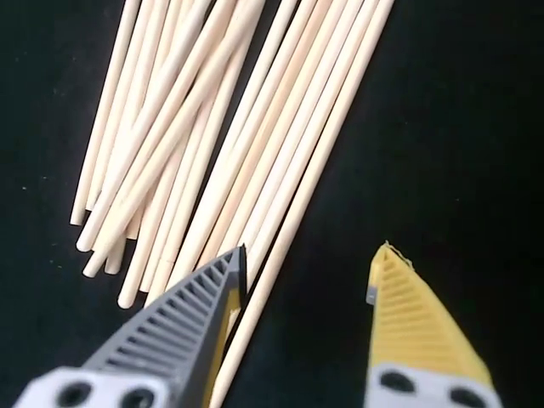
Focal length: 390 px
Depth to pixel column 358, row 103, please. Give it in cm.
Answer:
about 14.9 cm
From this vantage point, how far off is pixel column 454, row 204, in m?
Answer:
about 0.136 m
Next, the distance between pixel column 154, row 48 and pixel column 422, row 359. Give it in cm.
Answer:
about 15.4 cm
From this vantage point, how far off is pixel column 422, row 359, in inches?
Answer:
about 3.2 in
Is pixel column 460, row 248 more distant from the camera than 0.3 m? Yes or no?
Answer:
no
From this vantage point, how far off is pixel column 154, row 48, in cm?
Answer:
about 16.8 cm
